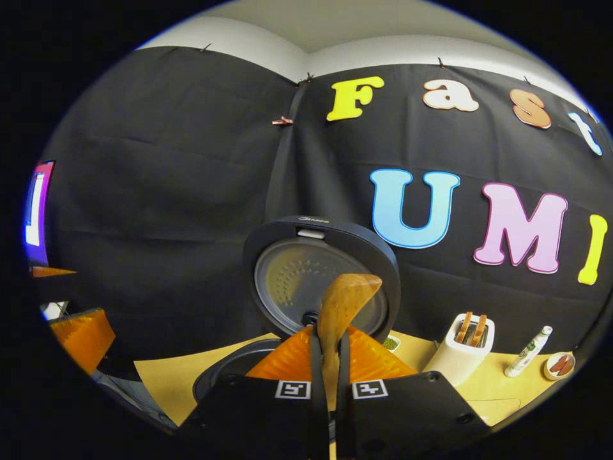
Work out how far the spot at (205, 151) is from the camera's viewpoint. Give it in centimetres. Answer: I'd estimate 81 cm.
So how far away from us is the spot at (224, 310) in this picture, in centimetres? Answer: 90 cm or so.
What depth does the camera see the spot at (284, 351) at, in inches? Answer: Approximately 4 in.
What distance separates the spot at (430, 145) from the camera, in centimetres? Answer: 60 cm, roughly.
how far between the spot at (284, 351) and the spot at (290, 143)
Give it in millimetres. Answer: It comes to 888 mm.
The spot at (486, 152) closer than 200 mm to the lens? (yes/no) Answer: no
